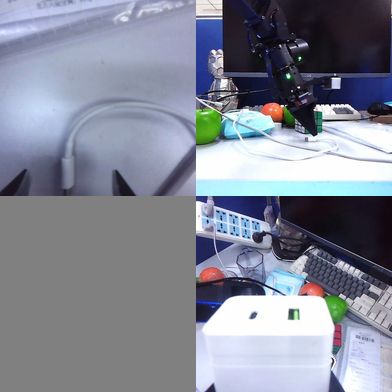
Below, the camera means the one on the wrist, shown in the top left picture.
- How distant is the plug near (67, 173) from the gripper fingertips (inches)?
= 1.0
